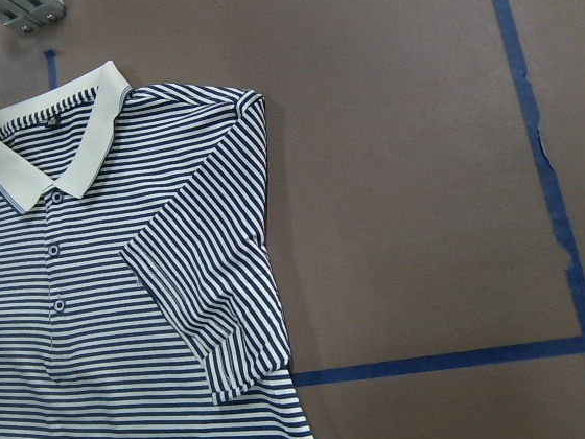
Q: Which of these two is further from the camera: the surface at (463, 256), the surface at (160, 367)?
A: surface at (160, 367)
Q: I'd like to know which is nearer the camera: the surface at (60, 3) or the surface at (468, 336).
A: surface at (468, 336)
Q: Depth-wise, which is further back, the surface at (287, 348) or the surface at (75, 118)?
A: surface at (75, 118)
Q: How far do you reckon the surface at (160, 367) is from the surface at (463, 256), in inches?
A: 9.6
Q: How far is the surface at (510, 244) from where the picture was taken, in inches?
A: 12.3
Q: Distance between the surface at (287, 348) and the surface at (75, 118) please
I need it in inches.
A: 11.5
